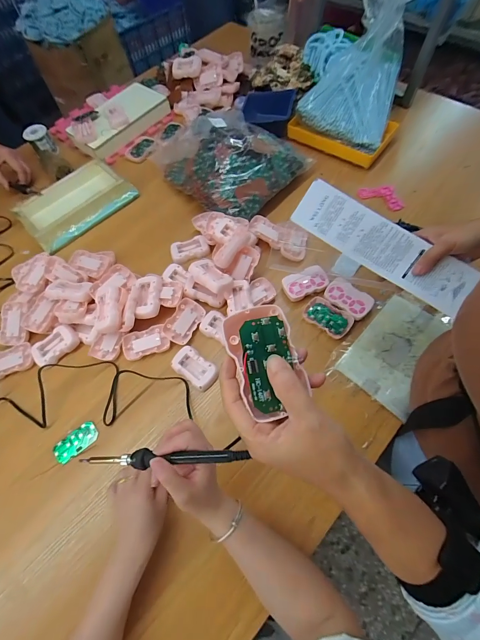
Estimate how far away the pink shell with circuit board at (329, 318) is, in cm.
57.6
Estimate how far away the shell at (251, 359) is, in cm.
25.0
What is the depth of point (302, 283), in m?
0.599
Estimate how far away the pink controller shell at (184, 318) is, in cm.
58.6
